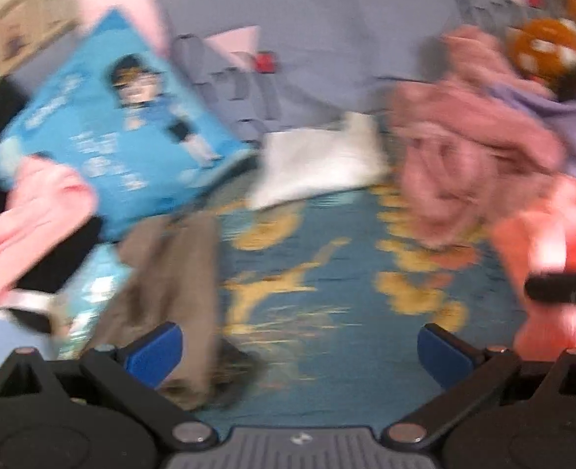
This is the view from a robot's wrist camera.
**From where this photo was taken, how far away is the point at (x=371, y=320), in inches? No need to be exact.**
Close to 13 inches.

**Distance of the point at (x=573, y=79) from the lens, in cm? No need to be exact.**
43 centimeters, roughly.

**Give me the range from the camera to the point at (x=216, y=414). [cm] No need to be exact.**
Close to 31 centimeters.

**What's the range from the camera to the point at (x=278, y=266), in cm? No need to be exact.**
That's 44 centimeters.

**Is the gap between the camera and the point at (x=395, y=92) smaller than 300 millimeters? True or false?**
false

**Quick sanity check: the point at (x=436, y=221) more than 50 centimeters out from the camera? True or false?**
false

